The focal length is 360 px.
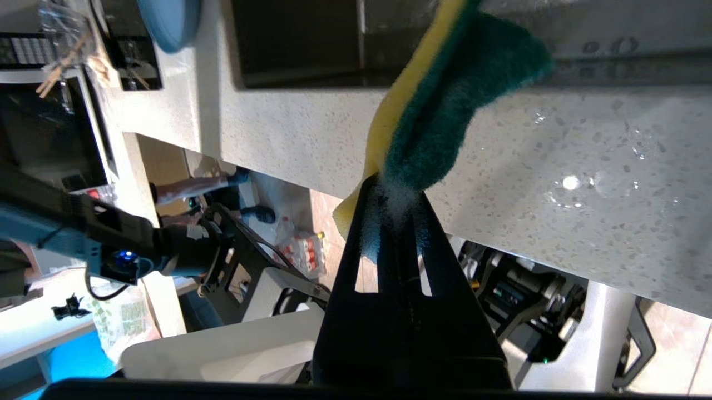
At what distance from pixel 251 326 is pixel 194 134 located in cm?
35.6

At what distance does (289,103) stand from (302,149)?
0.05 metres

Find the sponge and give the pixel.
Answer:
[445, 105]

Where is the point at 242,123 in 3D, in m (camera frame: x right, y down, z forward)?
(-0.146, -0.101, 0.454)

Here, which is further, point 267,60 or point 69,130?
point 69,130

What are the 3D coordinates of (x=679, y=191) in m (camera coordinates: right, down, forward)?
(0.144, -0.005, 0.158)

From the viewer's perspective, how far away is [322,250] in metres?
2.05

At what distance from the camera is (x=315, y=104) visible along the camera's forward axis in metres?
0.33

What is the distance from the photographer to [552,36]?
0.35 meters

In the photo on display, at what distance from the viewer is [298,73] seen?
1.622 feet

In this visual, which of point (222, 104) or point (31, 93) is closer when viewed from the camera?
point (222, 104)

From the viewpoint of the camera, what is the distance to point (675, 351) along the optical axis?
0.90 metres

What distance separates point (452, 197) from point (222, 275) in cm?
49.1

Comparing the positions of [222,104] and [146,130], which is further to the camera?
[146,130]

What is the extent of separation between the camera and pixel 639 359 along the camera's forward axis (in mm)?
786

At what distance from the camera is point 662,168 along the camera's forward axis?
0.16 metres

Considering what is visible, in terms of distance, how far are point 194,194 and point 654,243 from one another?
294.9 cm

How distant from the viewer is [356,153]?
309 millimetres
